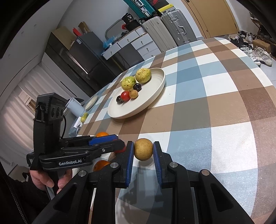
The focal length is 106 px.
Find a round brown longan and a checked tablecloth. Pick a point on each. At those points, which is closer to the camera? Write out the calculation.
Round brown longan: pixel (143, 149), depth ≈ 12.2 cm
Checked tablecloth: pixel (215, 96), depth ≈ 15.5 cm
Comparison: 12.2 < 15.5
Closer: round brown longan
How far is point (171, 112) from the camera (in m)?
0.199
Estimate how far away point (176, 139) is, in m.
0.159
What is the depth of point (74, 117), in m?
1.243
